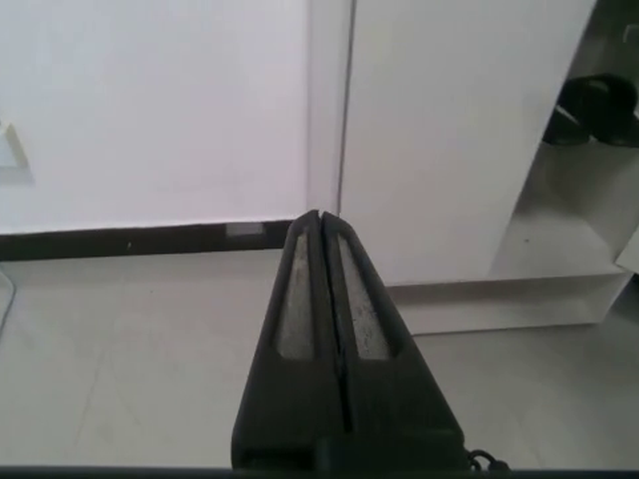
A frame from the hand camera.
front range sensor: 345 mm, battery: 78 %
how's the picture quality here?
a bit soft and hazy
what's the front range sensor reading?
345 mm
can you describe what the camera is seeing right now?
a closed black gripper points forward over a pale, smooth floor. behind it there's a white wall with a dark baseboard, and to the right a white cabinet with an open section holding some dark items.
Find the real distance, not the image one, between the floor at [127, 347] and the point at [179, 141]. Reply in plain English.
I get 12.2in.
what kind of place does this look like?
it looks like an indoor room with a pale floor and white walls.
Tell me how far into the scene the floor at [127, 347] sits, measured from the camera. Reply in plain English.
About 23.6in from the camera.
